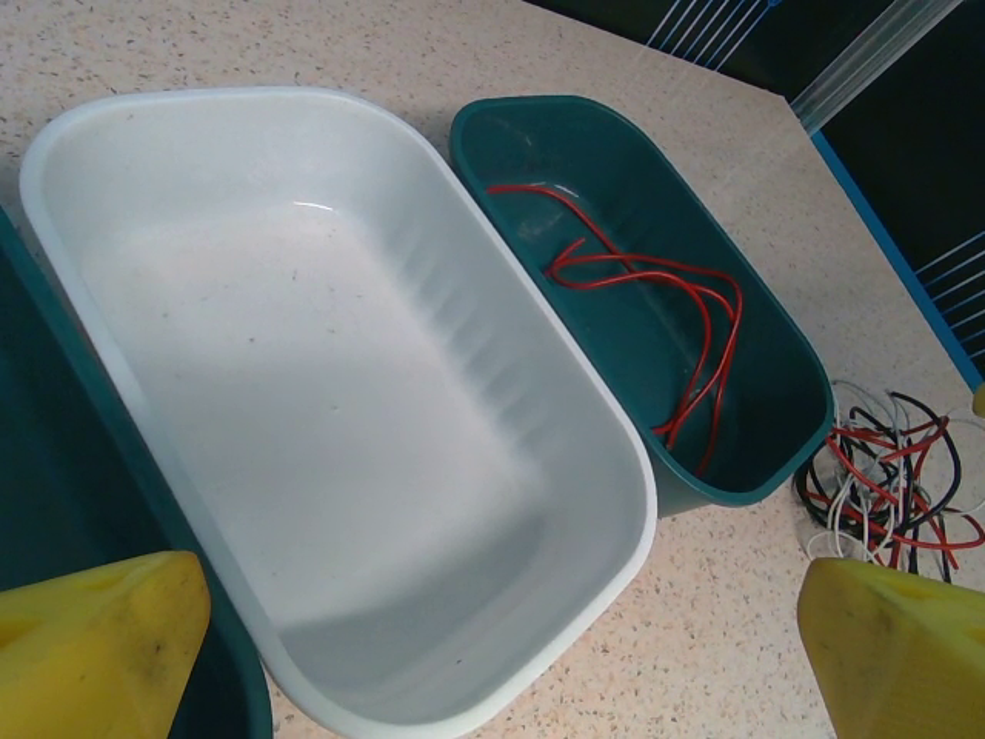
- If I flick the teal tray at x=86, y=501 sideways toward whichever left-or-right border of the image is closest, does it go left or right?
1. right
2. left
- 2
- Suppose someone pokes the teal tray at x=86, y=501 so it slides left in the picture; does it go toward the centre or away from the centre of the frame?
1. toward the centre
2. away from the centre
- 2
